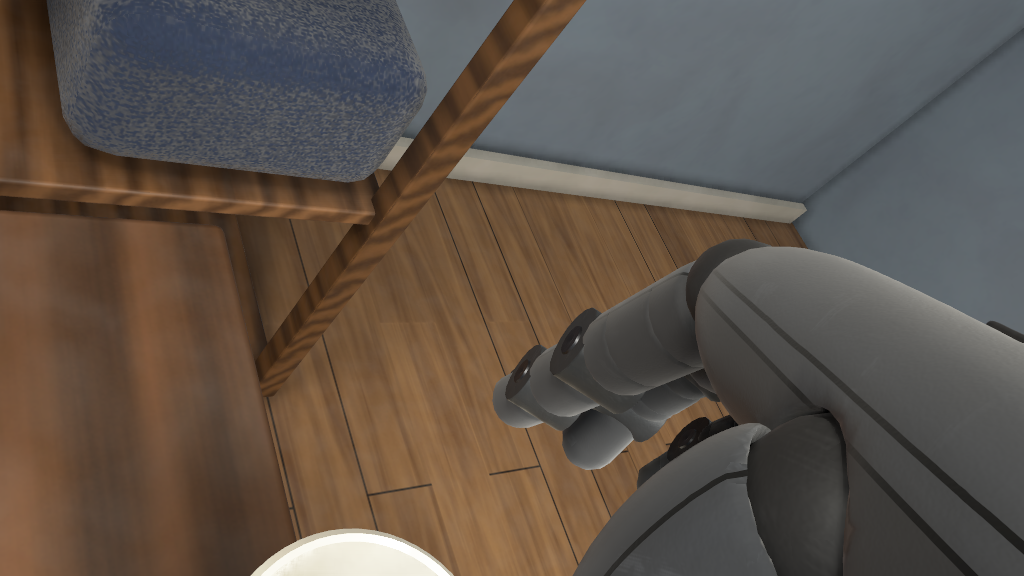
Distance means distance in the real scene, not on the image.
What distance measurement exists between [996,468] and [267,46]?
799 mm

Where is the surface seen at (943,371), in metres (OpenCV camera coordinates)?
(0.041, 0.008, 0.077)

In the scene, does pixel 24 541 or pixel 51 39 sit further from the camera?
pixel 51 39

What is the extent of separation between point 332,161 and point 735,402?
2.822 ft

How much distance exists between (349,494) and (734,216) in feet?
5.97

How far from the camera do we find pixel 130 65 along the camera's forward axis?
71.6 centimetres

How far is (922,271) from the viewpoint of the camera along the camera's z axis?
2599 millimetres

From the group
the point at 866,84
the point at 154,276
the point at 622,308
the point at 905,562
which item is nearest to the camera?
the point at 905,562

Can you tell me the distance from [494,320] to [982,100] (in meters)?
1.78

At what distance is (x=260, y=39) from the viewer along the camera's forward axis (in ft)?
2.52

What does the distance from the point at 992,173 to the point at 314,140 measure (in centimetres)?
230.9

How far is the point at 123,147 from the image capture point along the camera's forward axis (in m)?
0.79

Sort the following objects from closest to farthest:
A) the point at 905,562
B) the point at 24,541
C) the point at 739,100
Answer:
the point at 905,562
the point at 24,541
the point at 739,100

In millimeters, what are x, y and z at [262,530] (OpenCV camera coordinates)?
(-99, 96, 319)

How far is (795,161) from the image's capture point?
2.62m

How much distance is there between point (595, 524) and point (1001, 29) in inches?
75.88

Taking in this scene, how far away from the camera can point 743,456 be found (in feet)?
0.28

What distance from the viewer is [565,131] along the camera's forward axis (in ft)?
6.63

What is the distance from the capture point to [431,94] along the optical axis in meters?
1.73

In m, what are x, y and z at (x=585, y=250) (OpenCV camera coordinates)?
(0.192, -0.098, 2.093)

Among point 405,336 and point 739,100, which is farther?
point 739,100

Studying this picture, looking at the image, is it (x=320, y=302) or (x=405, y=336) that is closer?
(x=320, y=302)

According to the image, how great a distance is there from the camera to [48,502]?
28.2cm
